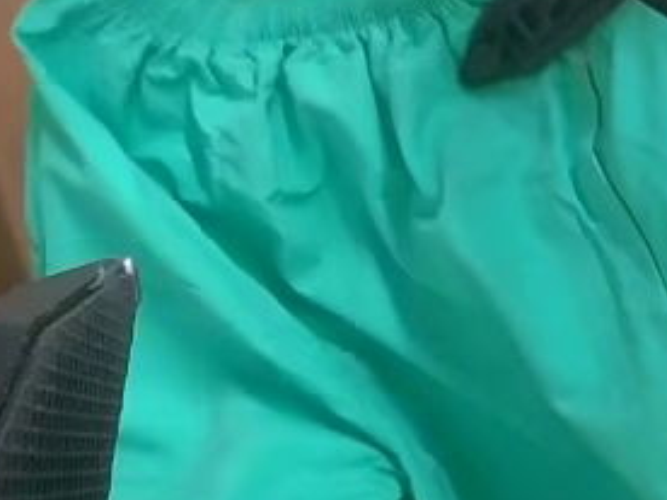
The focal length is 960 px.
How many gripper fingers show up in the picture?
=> two
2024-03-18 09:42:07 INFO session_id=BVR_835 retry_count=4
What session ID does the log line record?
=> BVR_835
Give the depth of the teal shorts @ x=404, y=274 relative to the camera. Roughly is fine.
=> 37 cm
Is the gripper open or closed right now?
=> The gripper is open, with its two jaws well apart.
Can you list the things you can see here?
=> green elasticated garment, two dark gripper fingers, brown surface
